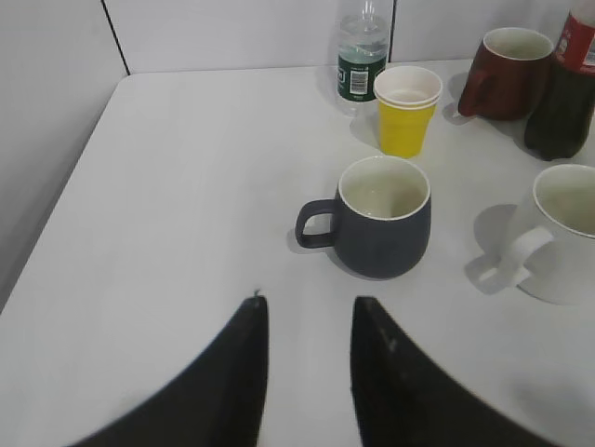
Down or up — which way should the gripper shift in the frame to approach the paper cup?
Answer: up
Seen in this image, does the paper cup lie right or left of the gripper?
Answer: right
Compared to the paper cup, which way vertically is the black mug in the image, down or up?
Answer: down
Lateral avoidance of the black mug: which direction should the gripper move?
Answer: left
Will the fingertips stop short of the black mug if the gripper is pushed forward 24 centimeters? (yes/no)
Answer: yes
